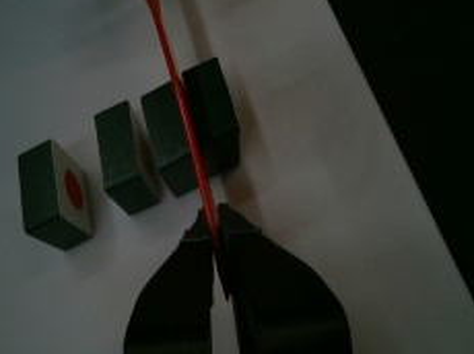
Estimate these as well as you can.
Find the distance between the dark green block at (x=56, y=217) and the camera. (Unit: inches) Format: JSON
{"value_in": 6.6}

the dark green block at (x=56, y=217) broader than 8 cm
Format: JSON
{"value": false}

